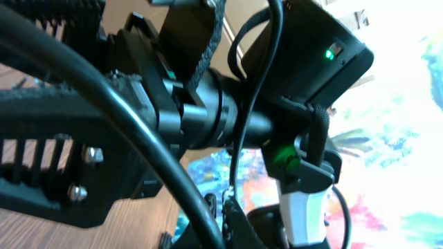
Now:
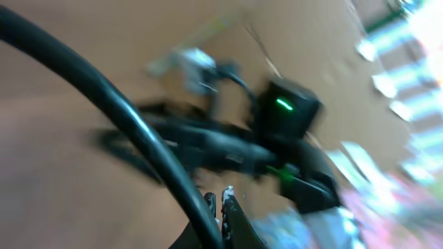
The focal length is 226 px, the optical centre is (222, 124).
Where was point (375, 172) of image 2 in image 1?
hidden
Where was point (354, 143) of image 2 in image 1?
hidden
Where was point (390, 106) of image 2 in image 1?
hidden
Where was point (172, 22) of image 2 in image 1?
out of view
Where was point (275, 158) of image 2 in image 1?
moved
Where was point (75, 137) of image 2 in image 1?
out of view
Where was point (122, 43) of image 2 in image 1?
out of view
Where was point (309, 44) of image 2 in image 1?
out of view
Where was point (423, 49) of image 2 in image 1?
out of view
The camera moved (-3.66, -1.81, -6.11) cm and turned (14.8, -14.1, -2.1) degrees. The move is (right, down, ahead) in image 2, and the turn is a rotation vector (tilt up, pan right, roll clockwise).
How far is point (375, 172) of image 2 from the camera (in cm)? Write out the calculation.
In image 1: hidden, so can't triangulate
Estimated depth ≈ 86.5 cm
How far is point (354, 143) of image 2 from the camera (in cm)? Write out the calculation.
In image 1: hidden, so can't triangulate
Estimated depth ≈ 84.9 cm
